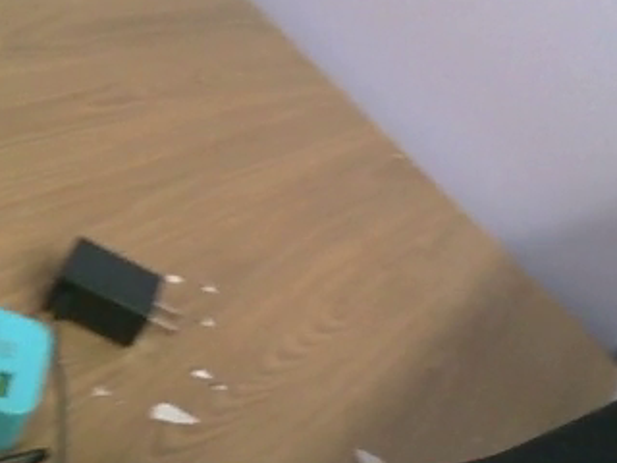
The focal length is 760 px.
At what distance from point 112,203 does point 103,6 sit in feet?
0.719

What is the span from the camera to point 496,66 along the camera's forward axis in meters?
0.701

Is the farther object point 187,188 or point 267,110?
point 267,110

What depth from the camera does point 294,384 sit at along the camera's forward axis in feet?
1.390

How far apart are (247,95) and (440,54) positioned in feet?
0.663

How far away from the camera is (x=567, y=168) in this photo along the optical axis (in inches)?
27.36

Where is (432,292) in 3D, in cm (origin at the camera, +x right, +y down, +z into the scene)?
(9.5, 4.7, 58.1)

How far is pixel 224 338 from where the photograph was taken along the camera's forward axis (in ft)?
1.371

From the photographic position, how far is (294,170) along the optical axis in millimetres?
586

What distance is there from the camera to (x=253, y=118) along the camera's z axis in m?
0.604

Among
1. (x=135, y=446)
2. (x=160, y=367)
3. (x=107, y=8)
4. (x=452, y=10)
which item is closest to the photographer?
(x=135, y=446)

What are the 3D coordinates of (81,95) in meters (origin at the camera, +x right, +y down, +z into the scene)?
(-0.147, -0.088, 0.498)

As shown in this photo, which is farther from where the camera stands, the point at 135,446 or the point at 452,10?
the point at 452,10

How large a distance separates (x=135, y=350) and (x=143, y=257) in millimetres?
67

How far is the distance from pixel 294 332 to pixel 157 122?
17.9 centimetres

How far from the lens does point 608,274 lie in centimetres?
70.8

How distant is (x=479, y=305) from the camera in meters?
0.608

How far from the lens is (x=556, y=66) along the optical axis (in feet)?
2.220

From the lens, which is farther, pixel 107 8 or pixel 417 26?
pixel 417 26

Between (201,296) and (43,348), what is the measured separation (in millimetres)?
133

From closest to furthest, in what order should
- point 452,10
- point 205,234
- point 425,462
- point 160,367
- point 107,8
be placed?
point 160,367 < point 425,462 < point 205,234 < point 107,8 < point 452,10

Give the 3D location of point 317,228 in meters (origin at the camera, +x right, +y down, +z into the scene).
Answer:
(0.006, -0.001, 0.550)

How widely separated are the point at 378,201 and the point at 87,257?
0.314m
